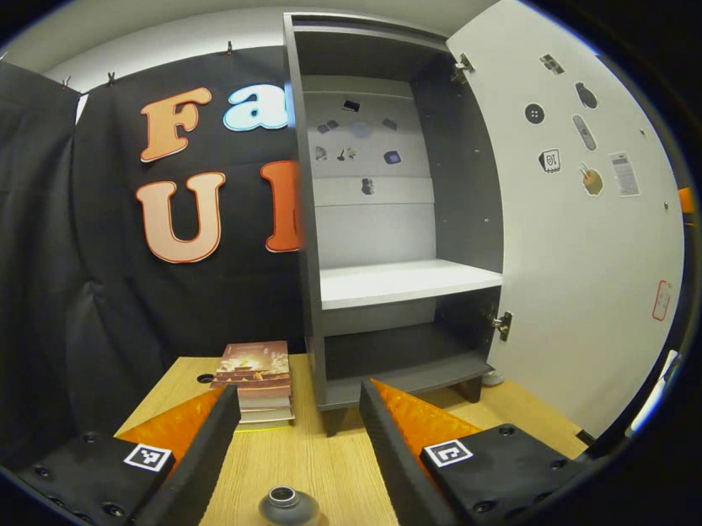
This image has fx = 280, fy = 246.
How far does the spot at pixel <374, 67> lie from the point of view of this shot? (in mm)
567 mm
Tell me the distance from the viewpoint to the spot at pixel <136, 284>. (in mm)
718 mm
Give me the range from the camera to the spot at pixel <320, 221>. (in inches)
25.1 in
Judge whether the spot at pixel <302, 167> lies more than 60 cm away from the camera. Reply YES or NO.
NO
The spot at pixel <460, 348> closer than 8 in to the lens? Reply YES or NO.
NO
